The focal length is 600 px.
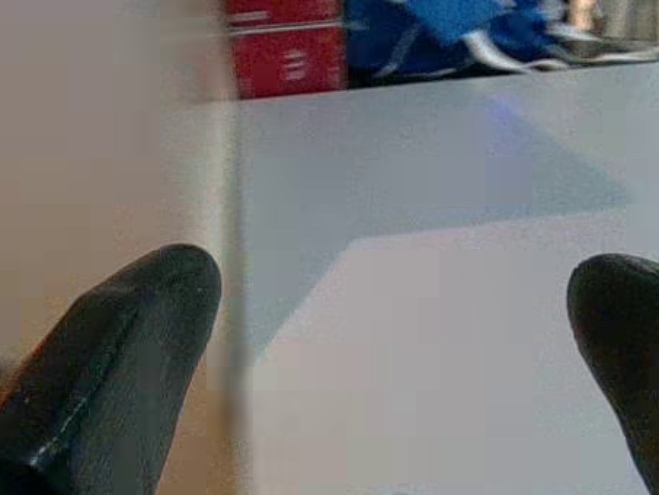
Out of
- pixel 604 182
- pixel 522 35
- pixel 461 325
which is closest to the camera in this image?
pixel 461 325

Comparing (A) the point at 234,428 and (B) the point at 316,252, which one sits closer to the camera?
(A) the point at 234,428

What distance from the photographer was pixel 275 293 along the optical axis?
38.0cm

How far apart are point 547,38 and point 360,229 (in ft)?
2.416

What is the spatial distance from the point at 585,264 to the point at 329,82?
2.672 feet

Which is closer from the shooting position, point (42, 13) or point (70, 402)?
point (70, 402)

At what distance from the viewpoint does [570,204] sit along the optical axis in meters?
0.468

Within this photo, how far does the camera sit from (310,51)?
85.6 cm

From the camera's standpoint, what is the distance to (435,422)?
26.7 centimetres

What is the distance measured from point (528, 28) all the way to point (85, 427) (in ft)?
3.461

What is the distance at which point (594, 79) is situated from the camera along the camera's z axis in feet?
2.739

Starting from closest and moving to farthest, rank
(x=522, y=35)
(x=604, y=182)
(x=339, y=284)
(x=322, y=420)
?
(x=322, y=420) → (x=339, y=284) → (x=604, y=182) → (x=522, y=35)

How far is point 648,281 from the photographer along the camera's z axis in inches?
3.26

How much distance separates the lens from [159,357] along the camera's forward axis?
82mm

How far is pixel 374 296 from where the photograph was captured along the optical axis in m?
0.368

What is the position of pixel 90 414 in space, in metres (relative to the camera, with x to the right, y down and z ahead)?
(-0.025, 0.017, 0.064)

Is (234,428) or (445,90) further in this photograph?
(445,90)

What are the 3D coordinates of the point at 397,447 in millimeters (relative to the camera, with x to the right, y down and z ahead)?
(30, 85, 256)

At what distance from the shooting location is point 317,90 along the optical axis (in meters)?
0.878

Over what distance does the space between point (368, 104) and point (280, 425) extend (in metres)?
0.603

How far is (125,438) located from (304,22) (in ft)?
2.773

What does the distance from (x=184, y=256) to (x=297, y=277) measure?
0.976 ft

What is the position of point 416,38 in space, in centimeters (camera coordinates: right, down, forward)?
(14.0, -33.3, 93.2)
